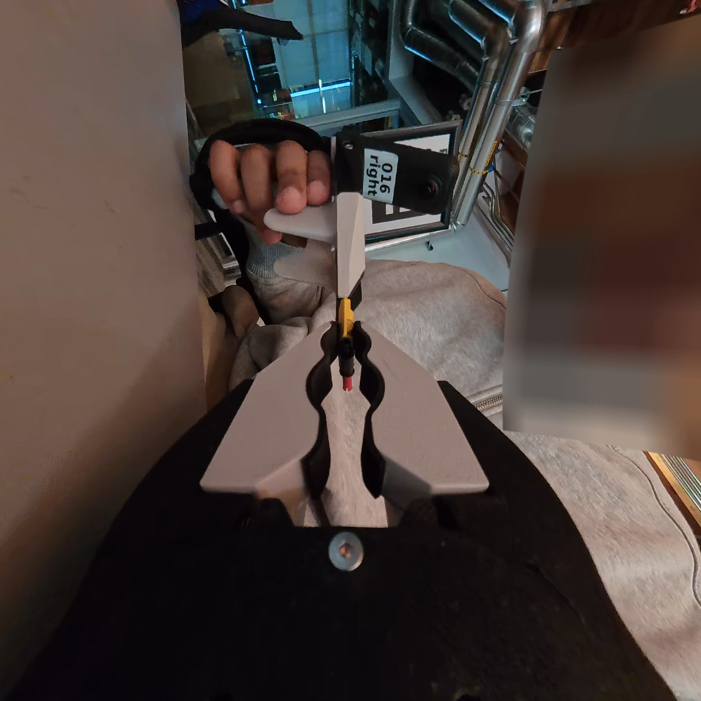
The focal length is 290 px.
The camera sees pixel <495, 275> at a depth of 2.966 metres.
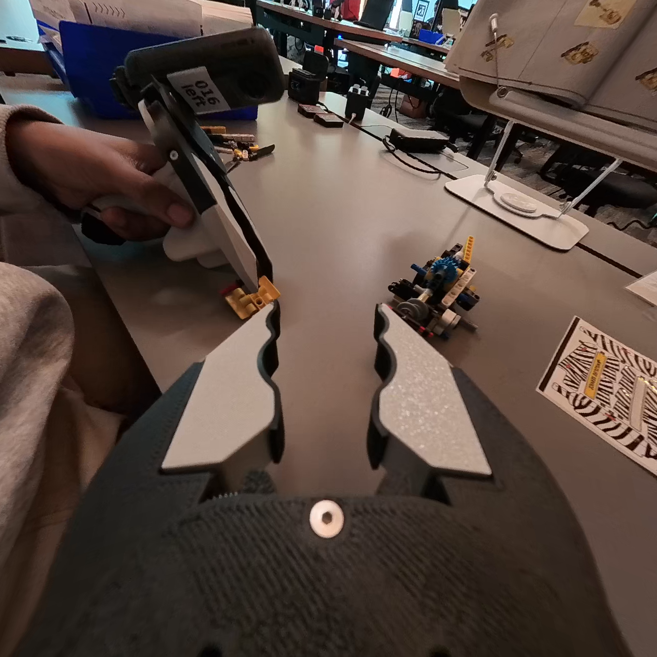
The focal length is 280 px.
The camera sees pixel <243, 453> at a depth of 0.065 metres.
